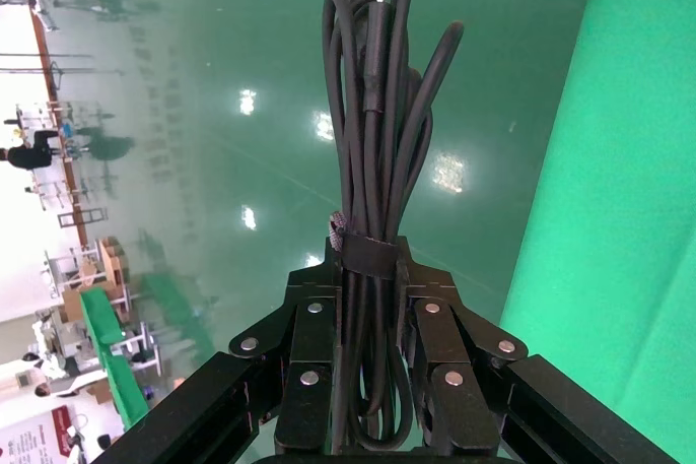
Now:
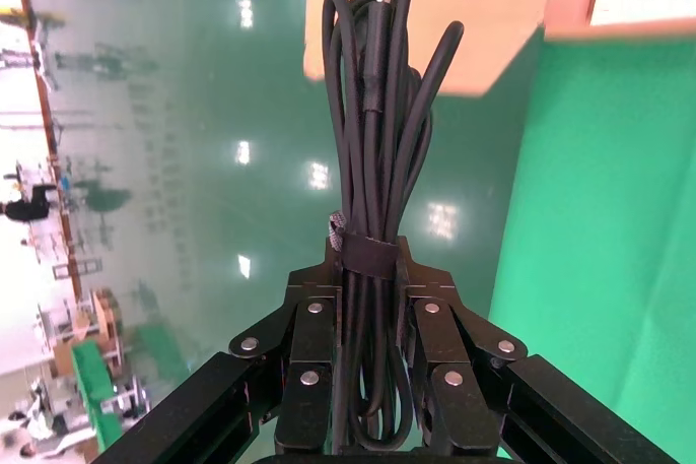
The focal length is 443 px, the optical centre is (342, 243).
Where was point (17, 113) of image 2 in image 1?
[14, 55]
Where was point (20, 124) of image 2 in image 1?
[18, 66]
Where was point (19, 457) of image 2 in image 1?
[35, 395]
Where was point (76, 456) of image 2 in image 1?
[88, 396]
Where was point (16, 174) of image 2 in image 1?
[17, 119]
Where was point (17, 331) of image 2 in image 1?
[26, 277]
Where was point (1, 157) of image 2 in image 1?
[1, 102]
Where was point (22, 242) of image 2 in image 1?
[27, 189]
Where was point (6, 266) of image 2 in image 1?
[12, 213]
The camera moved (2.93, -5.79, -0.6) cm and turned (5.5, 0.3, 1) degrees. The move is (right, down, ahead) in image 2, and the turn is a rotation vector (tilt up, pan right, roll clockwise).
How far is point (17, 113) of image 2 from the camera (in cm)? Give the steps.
In image 1: (14, 55)
Lens distortion: small
With the camera's turn undone = (14, 55) rotated by (-5.5, -0.3, -1) degrees = (19, 108)
Disparity in y = 108 - 113 = -5 px, too small to triangulate
Estimated depth ≈ 445.9 cm
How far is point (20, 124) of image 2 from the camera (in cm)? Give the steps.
In image 1: (18, 66)
Lens distortion: small
With the camera's turn undone = (18, 66) rotated by (-5.5, -0.3, -1) degrees = (22, 119)
Disparity in y = 119 - 124 = -5 px, too small to triangulate
Estimated depth ≈ 450.3 cm
